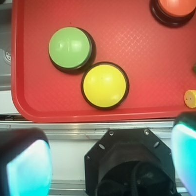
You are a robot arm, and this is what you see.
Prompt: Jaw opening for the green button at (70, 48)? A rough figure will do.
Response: Approximately 7 cm

